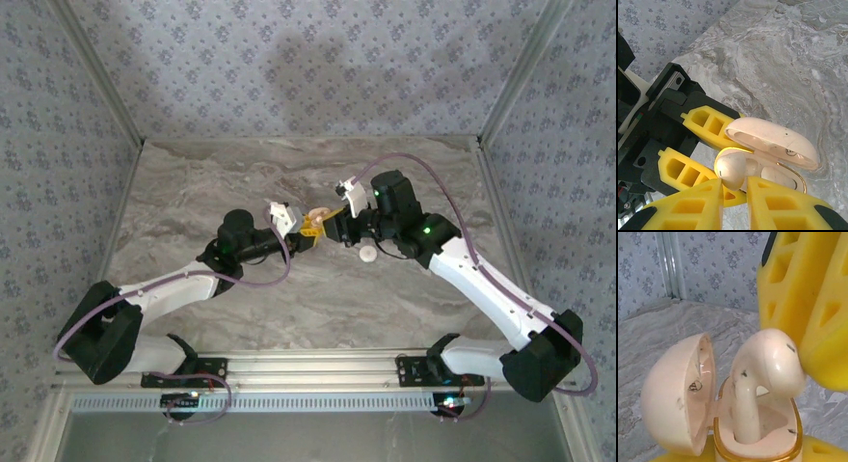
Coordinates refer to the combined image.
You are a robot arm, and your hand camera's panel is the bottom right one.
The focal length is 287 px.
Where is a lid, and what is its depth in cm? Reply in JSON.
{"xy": [675, 394], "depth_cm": 6.3}
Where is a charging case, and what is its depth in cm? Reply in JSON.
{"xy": [757, 452], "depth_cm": 6.3}
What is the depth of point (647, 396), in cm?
6.5
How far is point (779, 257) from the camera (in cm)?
9.0
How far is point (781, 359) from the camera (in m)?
0.06
